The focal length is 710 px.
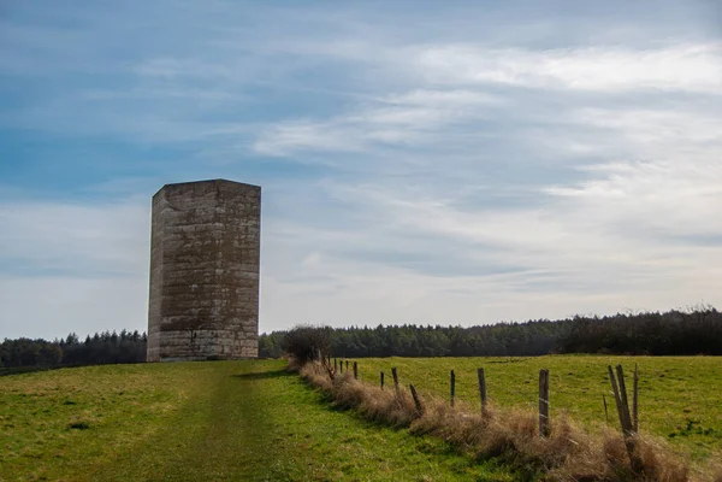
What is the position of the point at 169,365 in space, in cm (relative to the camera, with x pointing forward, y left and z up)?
(4522, 1216, -789)

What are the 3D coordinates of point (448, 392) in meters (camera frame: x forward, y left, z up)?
(27.58, -3.37, -5.83)

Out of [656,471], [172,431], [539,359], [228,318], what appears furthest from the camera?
[228,318]

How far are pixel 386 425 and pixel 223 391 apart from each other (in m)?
15.6

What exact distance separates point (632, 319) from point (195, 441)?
6716 centimetres

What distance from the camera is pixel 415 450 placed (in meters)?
13.5

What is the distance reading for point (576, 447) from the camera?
10.4 meters

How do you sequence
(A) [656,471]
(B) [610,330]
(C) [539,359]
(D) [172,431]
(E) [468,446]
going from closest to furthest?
(A) [656,471] → (E) [468,446] → (D) [172,431] → (C) [539,359] → (B) [610,330]

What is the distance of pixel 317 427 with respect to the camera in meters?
18.0

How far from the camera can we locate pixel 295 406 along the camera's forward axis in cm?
2309

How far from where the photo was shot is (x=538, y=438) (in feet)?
37.6

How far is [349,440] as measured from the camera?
15.6 m

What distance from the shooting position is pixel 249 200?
59906 mm

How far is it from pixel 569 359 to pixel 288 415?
30.0 meters

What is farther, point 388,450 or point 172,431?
point 172,431

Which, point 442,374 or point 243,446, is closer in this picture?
point 243,446

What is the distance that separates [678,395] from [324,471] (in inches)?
720

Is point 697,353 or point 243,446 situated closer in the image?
point 243,446

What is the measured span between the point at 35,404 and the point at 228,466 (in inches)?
575

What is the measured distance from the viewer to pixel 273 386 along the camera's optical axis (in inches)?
1220

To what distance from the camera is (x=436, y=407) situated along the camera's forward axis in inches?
606

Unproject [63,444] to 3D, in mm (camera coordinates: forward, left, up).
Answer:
(17625, 7353, -5006)

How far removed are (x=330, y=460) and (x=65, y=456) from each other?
260 inches
